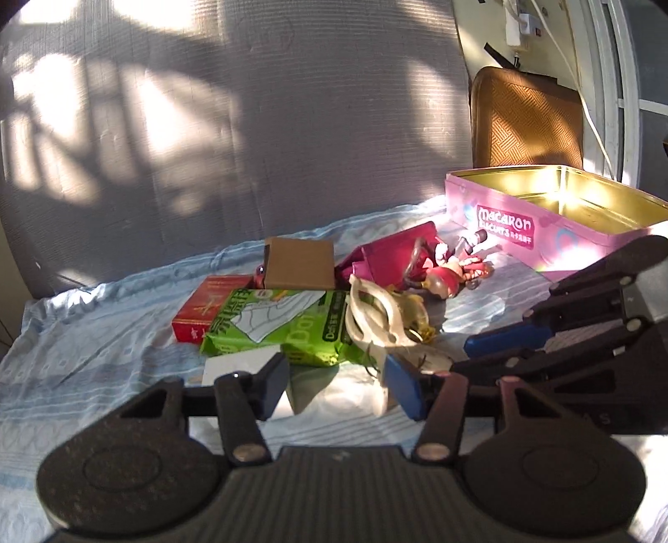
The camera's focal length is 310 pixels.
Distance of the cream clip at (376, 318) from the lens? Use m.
Roughly 0.197 m from the viewpoint.

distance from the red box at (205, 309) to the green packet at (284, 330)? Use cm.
Around 9.2 cm, point to point.

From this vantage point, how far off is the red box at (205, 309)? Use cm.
26.0 cm or so.

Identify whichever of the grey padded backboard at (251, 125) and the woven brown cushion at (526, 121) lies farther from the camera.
Farther: the woven brown cushion

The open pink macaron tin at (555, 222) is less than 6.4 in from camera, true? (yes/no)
No

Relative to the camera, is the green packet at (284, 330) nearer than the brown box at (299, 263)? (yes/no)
Yes

